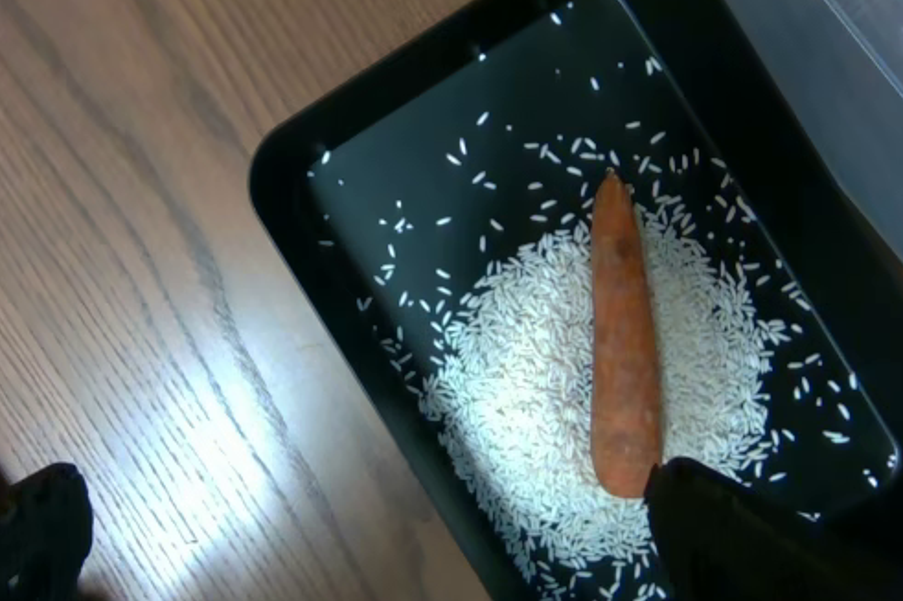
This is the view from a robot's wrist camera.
Prompt: In the real world, how wide is the carrot?
[A] 4 centimetres
[B] 1 centimetre
[C] 2 centimetres
Response: C

Prompt: Please tell me how long the carrot is.
[A] 12 centimetres
[B] 6 centimetres
[C] 49 centimetres
[D] 25 centimetres
Response: A

Prompt: camera to the carrot distance pls
[A] 23 centimetres
[B] 44 centimetres
[C] 12 centimetres
Response: A

Prompt: depth of the black tray
[A] 7 centimetres
[B] 49 centimetres
[C] 26 centimetres
[D] 14 centimetres
Response: C

